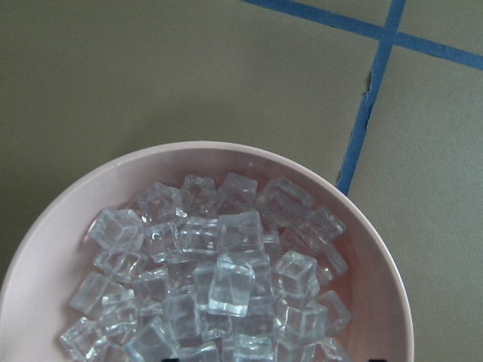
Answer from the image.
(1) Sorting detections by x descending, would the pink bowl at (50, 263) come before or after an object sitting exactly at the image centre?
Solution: After
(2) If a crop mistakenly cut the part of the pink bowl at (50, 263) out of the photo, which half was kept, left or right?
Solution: Right
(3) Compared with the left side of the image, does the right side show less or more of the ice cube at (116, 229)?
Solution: Less
